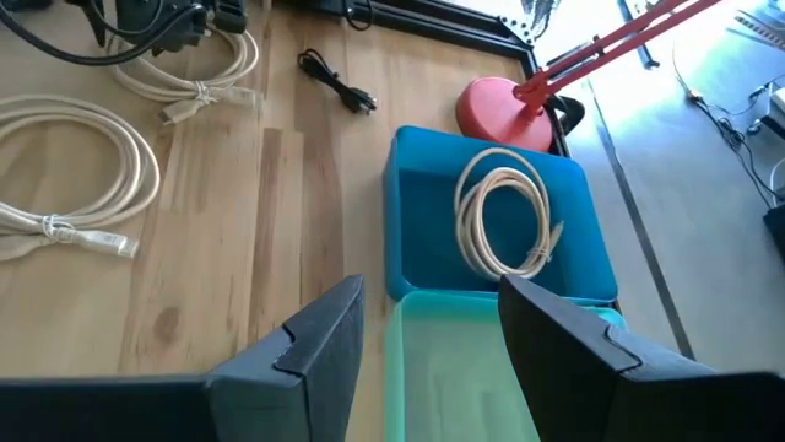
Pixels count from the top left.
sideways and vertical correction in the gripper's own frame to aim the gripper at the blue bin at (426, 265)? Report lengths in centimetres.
Move the gripper 1.9 cm to the right and 14.4 cm down.
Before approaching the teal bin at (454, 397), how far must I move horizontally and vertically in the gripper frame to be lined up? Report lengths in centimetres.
Aligning the claw with the teal bin at (454, 397) in the tool frame takes 4.3 cm to the right and 23.9 cm down.
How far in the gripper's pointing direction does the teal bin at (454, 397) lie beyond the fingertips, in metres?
That'd be 0.206 m.
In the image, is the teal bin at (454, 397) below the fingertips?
Yes.
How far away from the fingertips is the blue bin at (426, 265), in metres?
That's about 0.334 m.
